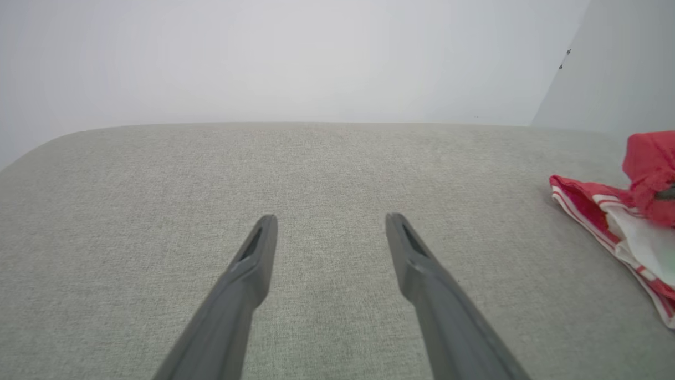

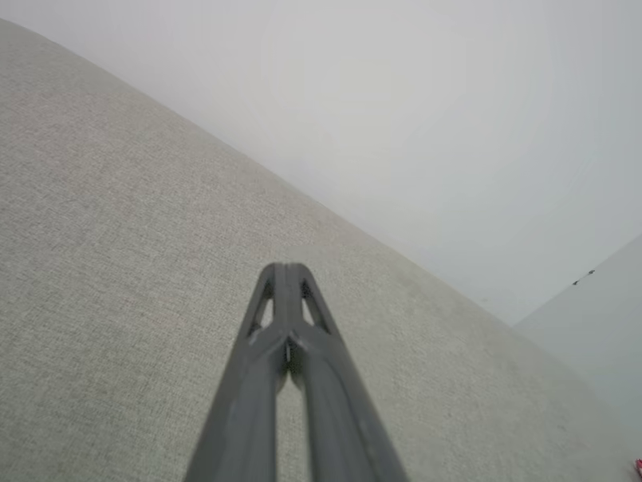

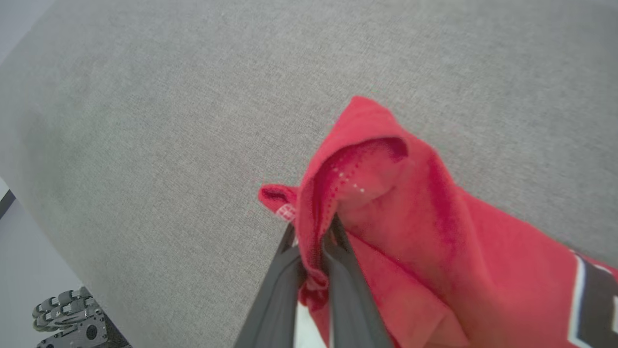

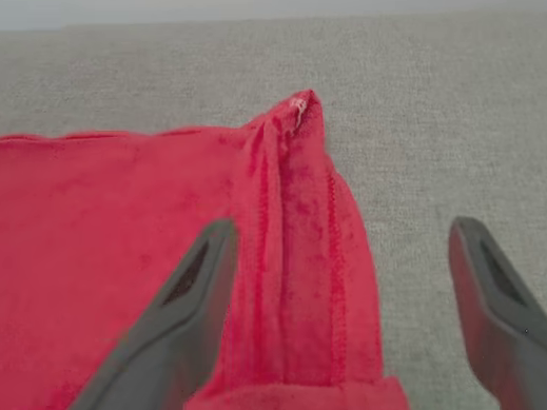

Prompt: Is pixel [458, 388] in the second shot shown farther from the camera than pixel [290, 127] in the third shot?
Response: Yes

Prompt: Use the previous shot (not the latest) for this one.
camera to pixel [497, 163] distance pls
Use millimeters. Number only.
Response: 156

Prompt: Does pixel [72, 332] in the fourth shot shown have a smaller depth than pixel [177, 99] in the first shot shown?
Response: Yes

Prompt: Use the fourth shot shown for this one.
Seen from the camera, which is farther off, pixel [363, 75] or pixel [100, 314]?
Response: pixel [363, 75]

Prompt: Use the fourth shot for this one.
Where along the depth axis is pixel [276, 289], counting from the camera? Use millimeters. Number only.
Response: 182

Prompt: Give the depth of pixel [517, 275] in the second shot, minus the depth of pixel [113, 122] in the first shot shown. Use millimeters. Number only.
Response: 272

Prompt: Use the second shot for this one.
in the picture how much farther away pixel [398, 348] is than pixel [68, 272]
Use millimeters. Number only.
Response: 134

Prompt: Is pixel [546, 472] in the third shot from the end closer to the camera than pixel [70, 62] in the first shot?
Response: Yes

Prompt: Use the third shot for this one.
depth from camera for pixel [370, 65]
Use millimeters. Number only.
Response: 194

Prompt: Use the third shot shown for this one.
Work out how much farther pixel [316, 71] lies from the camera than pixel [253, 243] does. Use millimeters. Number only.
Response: 29

